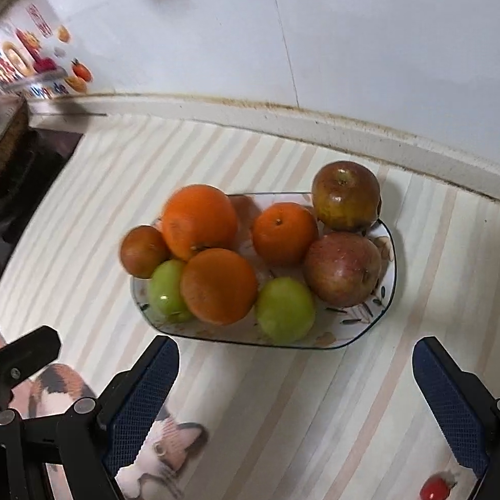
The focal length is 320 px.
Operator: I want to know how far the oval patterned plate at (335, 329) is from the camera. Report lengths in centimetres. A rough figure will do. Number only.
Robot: 28
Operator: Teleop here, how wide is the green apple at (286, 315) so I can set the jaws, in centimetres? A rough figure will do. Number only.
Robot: 5
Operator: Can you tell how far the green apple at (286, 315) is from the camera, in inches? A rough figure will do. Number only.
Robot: 10
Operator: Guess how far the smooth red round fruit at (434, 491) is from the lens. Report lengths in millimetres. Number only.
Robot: 197
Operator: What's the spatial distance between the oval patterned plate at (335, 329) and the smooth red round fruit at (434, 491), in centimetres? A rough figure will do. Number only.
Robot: 18
